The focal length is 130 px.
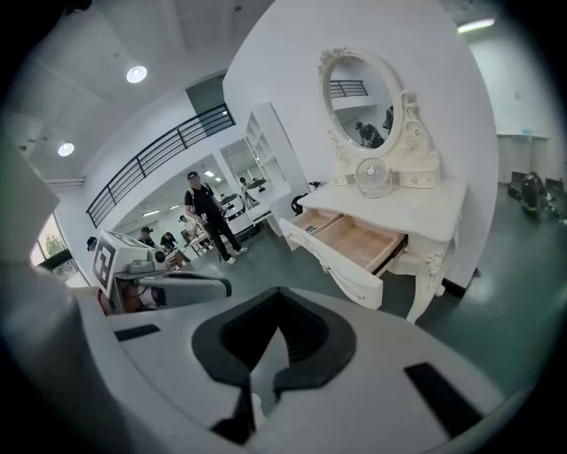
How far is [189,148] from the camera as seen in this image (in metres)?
3.130

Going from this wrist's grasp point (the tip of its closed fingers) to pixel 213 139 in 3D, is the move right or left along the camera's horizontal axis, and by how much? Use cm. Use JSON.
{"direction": "left", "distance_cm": 199.3}

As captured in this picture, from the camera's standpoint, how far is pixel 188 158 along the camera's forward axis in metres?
3.187

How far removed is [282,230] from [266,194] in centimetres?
223.2

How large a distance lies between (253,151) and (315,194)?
1.735 metres

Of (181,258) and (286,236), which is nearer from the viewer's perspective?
(286,236)

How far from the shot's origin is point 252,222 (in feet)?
5.321

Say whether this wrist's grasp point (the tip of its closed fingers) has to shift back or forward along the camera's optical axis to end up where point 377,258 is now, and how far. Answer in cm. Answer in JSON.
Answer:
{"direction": "forward", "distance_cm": 24.9}

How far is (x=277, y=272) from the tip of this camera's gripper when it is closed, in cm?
164.7

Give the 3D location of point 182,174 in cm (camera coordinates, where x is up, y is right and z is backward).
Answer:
(157.0, -311.9, -342.8)

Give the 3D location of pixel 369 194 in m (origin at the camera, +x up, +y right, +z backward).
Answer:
(0.142, 0.406, -0.556)

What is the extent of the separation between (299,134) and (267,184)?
6.143ft

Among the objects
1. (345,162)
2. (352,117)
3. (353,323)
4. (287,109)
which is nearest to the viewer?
(353,323)

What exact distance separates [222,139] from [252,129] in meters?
2.393

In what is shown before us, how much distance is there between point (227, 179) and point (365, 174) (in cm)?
379.5

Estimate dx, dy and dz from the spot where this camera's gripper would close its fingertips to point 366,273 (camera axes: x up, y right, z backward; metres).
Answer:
(-0.074, 0.224, -0.199)

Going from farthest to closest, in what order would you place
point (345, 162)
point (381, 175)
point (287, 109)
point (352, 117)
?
point (287, 109) → point (345, 162) → point (352, 117) → point (381, 175)

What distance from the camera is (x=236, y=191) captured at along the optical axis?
367.5cm

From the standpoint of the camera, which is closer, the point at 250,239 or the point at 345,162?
the point at 345,162

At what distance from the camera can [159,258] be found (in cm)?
15.4

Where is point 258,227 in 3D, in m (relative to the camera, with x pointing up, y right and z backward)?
(-0.060, -0.606, -3.241)

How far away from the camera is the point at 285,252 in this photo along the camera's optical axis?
1.981m

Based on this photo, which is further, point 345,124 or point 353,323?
point 345,124

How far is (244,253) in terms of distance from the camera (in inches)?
100.73

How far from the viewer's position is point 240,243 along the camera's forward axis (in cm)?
312.0

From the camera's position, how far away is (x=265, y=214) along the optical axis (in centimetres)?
166.0

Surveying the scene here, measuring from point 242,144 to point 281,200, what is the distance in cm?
315.1
